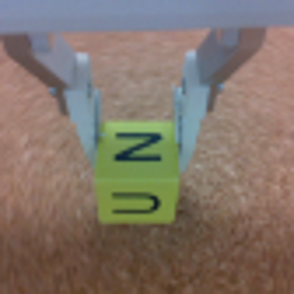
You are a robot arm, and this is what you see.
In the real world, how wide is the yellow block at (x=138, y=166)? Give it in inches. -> 1.5
